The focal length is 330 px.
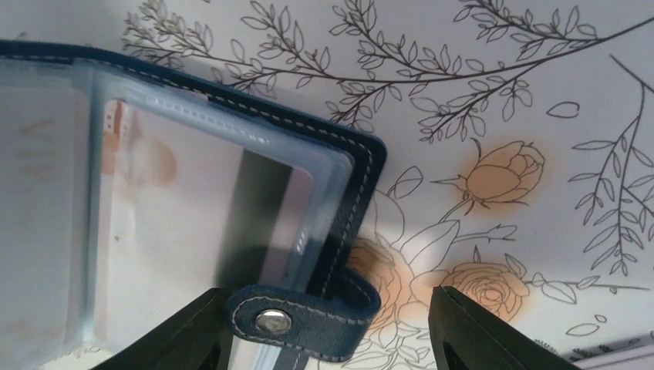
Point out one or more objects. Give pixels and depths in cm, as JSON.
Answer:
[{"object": "pale card", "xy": [193, 208], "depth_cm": 9.0}]

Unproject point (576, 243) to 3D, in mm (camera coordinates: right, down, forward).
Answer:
(69, 15, 91)

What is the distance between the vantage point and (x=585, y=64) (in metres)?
0.074

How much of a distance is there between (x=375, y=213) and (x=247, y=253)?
0.123ft

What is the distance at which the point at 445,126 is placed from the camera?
0.271 feet

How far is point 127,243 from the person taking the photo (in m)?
0.098

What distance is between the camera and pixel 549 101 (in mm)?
77

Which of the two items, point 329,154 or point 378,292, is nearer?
point 329,154

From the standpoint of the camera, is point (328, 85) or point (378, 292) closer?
point (328, 85)

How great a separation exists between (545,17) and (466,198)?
0.147 ft

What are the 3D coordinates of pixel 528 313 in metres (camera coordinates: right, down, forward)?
(0.062, 0.039, 0.102)

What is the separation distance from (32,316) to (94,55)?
0.263 feet

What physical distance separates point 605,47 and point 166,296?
0.132 m

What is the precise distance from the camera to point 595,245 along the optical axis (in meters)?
0.090

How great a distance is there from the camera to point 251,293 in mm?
83

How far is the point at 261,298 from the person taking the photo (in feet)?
0.272

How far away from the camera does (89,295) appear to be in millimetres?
108
